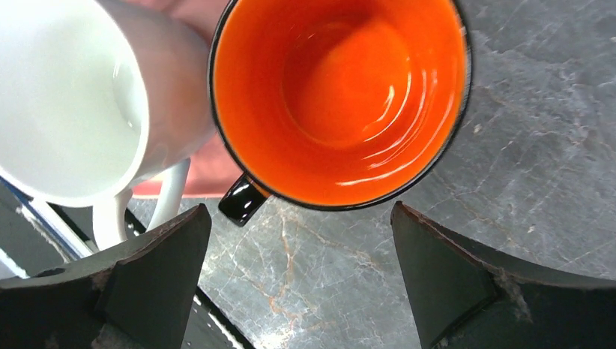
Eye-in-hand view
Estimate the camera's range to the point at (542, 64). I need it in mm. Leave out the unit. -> 173
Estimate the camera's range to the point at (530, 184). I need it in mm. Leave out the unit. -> 192
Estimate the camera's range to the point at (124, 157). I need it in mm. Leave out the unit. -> 177
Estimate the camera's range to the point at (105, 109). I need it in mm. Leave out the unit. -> 197
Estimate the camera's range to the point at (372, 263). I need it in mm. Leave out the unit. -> 222
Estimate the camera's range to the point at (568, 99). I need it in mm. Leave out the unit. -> 176
